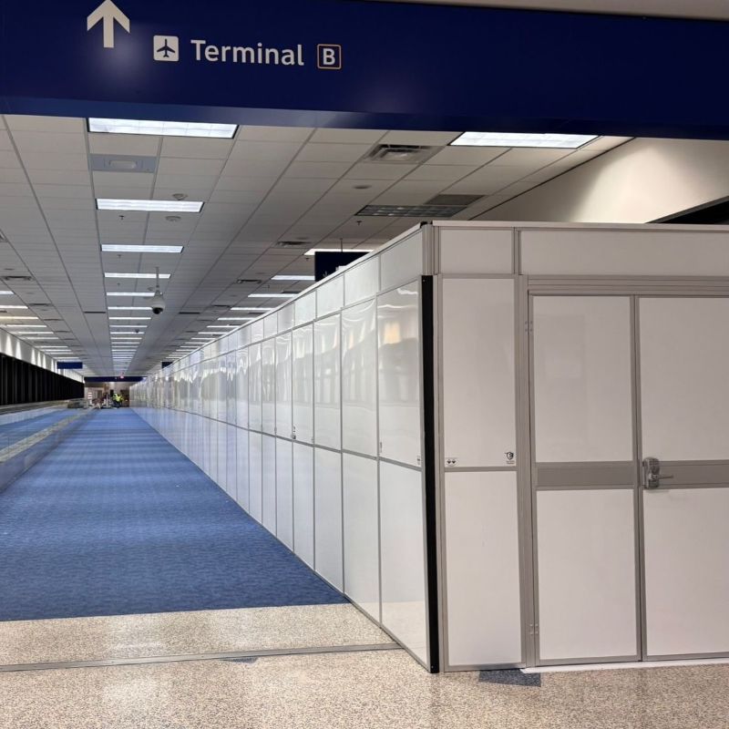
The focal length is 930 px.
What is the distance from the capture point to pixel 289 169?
9.23 meters

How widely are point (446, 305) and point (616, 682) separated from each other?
2143 mm

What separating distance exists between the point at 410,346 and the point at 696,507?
1.87m

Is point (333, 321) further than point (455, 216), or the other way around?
point (455, 216)

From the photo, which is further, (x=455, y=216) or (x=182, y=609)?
(x=455, y=216)

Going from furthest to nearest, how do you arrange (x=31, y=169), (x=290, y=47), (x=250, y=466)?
1. (x=250, y=466)
2. (x=31, y=169)
3. (x=290, y=47)

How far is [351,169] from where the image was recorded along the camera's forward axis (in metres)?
9.30

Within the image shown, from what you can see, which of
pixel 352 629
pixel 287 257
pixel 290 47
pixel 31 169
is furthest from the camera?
pixel 287 257

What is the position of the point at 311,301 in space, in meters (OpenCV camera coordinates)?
(-0.46, -0.55, 8.12)

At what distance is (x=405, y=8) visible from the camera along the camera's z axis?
14.0 ft

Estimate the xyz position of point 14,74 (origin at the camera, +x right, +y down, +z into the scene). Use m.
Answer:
(-1.47, -1.21, 3.90)

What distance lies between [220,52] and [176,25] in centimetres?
21

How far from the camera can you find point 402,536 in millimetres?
5504

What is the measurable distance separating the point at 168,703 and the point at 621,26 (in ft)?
12.8

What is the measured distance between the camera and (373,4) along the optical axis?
4.25 meters

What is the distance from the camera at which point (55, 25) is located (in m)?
3.94

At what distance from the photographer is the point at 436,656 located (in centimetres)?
498

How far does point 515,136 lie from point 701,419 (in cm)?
373

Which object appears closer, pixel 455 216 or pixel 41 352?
pixel 455 216

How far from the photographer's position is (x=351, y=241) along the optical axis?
1329cm

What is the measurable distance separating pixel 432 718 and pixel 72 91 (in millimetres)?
3163

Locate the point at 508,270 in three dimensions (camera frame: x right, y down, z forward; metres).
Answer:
(0.79, -0.52, 5.14)

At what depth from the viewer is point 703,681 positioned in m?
4.81
